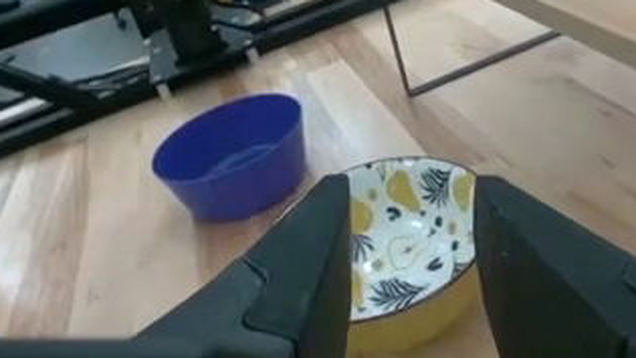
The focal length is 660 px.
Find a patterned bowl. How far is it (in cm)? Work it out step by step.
Location: (412, 191)
Edges: (411, 158), (413, 344)
Size in the image = √((413 - 411)² + (344 - 158)²) = 186 px
True size ≈ 9.8 cm
Depth = focal length · true size / size in the image = 660 · 9.8 / 186 = 34.8 cm
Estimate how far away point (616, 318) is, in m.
0.062
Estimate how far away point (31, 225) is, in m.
0.560
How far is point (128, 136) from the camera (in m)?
0.667
